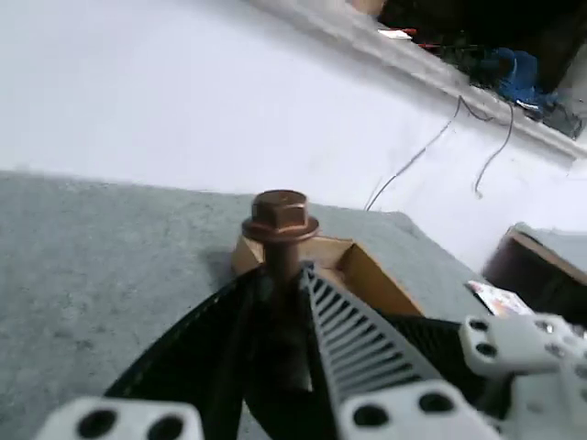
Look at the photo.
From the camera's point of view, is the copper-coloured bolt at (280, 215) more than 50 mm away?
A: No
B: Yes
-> B
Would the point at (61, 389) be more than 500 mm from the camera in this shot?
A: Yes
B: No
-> B
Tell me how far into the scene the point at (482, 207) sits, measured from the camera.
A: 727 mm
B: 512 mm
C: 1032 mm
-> C
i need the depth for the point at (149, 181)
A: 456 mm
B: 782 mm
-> A
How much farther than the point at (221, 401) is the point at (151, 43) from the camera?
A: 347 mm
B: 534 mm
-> A
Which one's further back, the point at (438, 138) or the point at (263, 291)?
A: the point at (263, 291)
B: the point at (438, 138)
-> B
